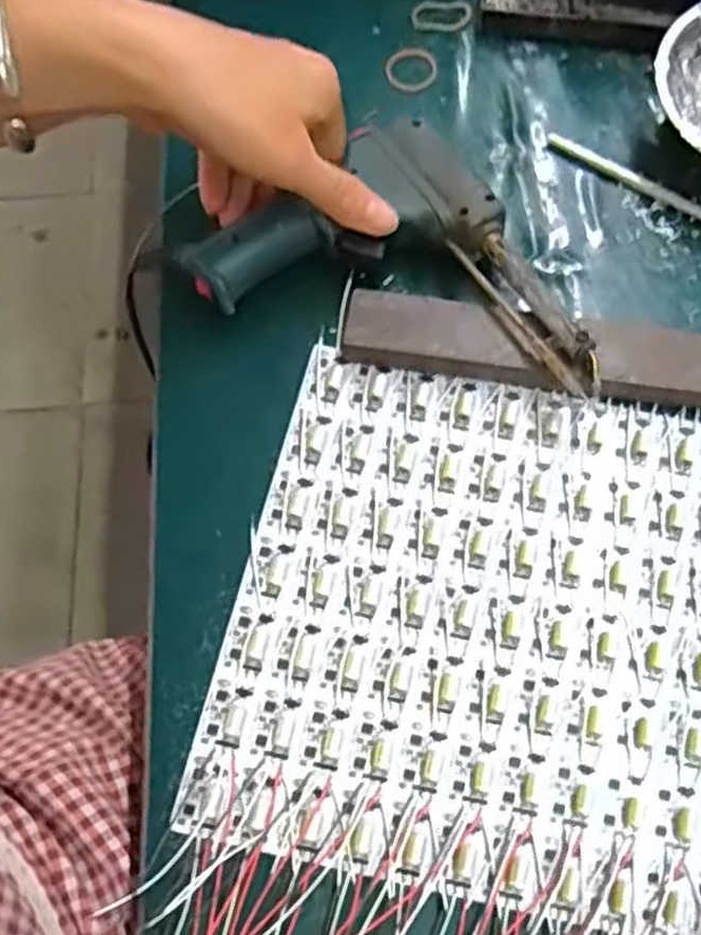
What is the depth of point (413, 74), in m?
0.445
